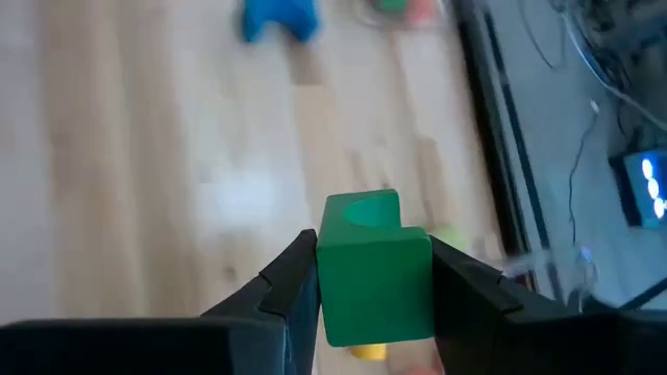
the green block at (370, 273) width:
2.9 centimetres.
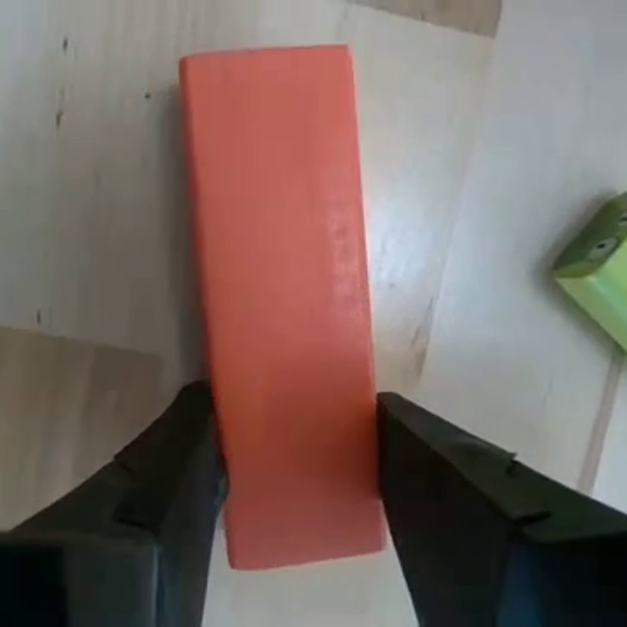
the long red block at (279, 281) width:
2.7 centimetres.
